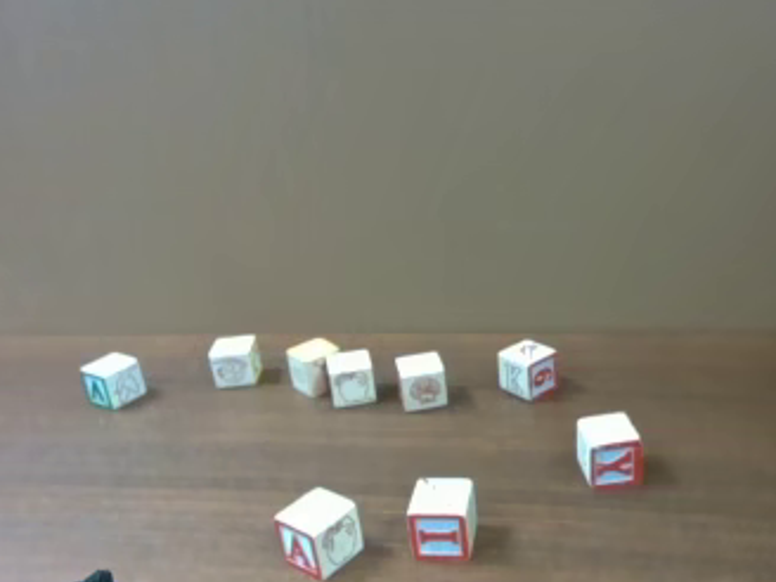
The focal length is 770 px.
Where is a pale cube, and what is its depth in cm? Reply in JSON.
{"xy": [419, 367], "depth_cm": 51.7}
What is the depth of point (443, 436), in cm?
48.8
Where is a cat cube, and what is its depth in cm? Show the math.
Position in the image: (110, 377)
Edge pixels: (85, 390), (139, 372)
Size in the image = sqrt((139 - 85)**2 + (390 - 372)**2) = 57 px
Physical size ~ 3.9 cm
Depth = focal length * physical size / size in the image = 770 * 3.9 / 57 = 52.7 cm
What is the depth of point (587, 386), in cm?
53.4
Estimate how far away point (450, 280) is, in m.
0.62
